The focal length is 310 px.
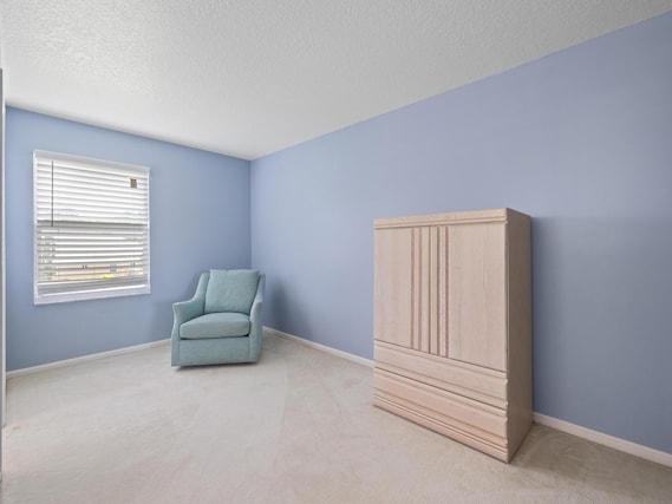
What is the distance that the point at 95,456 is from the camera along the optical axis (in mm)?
1877

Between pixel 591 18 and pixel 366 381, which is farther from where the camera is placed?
pixel 366 381

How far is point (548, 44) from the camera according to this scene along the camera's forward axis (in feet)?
6.45

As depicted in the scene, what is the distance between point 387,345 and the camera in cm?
235

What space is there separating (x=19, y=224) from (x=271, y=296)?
8.64 feet

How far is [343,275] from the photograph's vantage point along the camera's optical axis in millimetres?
3449

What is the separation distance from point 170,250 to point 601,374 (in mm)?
4378

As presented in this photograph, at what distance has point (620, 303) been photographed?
181 centimetres

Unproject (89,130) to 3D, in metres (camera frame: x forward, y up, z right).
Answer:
(3.45, 1.29, -2.61)

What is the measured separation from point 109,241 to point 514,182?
13.5 ft

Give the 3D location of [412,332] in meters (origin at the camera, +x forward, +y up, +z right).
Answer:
(2.20, -0.57, 0.55)

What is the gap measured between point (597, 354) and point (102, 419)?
11.0ft

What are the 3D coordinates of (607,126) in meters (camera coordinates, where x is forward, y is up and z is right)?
(1.85, 0.78, 1.69)

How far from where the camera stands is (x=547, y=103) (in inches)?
81.8

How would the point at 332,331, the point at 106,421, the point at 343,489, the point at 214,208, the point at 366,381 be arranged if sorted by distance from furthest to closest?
the point at 214,208 → the point at 332,331 → the point at 366,381 → the point at 106,421 → the point at 343,489

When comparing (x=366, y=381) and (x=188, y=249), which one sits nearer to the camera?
(x=366, y=381)

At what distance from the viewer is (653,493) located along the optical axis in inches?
57.5

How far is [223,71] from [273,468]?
2.66m

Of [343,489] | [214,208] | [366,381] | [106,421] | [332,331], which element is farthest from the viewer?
[214,208]

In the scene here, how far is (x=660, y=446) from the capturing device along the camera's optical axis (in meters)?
1.68

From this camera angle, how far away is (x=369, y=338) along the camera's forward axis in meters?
3.17

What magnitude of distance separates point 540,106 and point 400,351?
6.54ft
